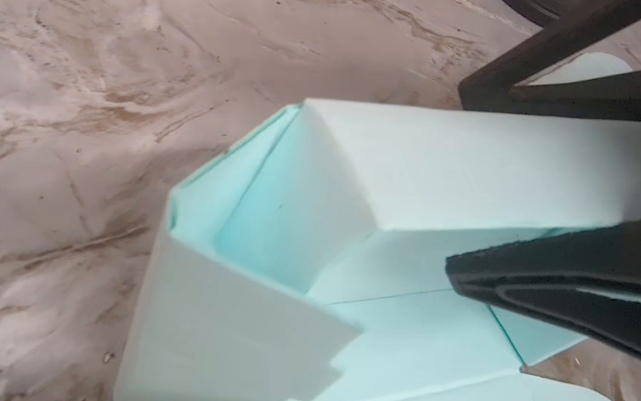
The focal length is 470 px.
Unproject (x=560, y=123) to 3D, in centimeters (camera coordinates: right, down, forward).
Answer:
(6.6, -2.0, 15.8)

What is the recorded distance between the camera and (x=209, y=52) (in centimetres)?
27.0

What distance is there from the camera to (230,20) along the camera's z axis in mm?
296

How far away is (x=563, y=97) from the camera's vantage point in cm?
18.7

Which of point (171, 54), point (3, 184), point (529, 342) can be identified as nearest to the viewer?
point (3, 184)

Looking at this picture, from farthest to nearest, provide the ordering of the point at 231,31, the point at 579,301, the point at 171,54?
1. the point at 231,31
2. the point at 171,54
3. the point at 579,301

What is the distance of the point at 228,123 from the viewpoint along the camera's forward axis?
245mm

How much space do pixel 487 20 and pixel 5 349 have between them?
43.2 centimetres

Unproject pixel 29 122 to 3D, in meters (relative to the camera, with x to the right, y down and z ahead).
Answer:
(-0.130, -0.033, 0.190)

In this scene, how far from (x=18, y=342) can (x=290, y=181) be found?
4.33 inches

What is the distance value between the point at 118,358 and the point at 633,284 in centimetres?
14.5

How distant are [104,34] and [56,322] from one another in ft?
0.510

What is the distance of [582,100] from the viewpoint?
0.612 ft

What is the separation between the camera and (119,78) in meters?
0.228

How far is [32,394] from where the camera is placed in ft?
0.447

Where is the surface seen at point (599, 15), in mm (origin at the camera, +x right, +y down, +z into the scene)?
(76, -50, 160)

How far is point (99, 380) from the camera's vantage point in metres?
0.148

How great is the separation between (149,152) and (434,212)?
147 mm

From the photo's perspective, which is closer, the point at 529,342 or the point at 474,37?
the point at 529,342

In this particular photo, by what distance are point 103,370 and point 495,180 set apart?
13.1cm

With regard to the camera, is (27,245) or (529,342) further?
(529,342)

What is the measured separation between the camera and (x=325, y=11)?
34.9cm

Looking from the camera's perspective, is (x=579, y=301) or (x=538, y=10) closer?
(x=579, y=301)
